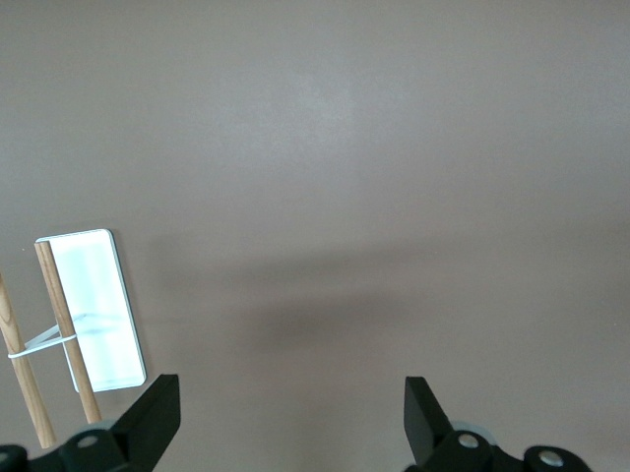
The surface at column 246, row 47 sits 495 mm from the camera.
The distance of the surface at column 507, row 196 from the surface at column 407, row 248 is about 156 mm.
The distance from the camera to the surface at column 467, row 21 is 489 mm.
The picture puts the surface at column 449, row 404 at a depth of 584 mm.
